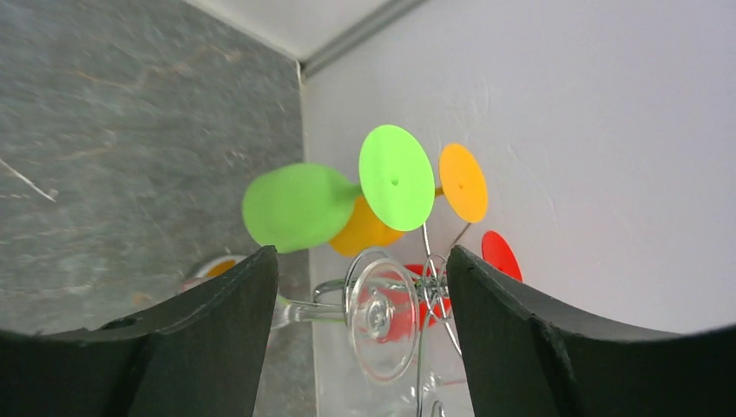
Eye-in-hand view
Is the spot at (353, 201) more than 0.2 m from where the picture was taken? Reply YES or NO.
YES.
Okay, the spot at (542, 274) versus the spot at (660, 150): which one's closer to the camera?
spot at (660, 150)
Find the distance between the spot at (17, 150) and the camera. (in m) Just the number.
0.37
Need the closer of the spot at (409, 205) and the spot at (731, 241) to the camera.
spot at (409, 205)
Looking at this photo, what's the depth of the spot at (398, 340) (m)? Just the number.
0.23
